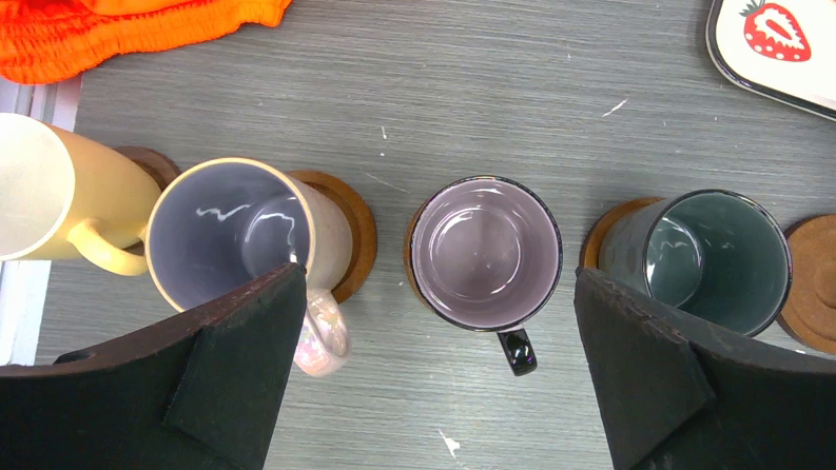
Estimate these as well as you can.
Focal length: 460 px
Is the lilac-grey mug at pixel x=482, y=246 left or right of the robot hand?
I'd say right.

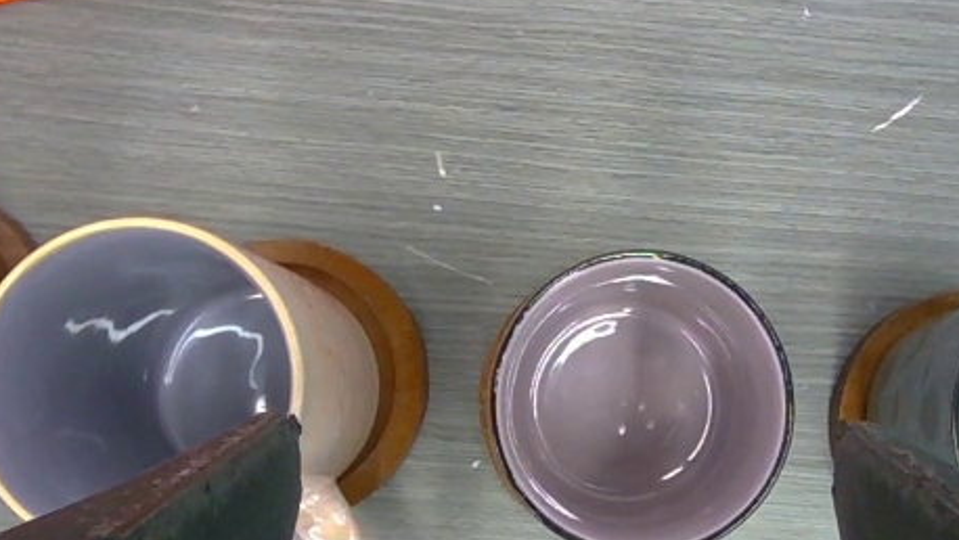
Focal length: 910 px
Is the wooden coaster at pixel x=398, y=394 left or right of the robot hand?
I'd say left.

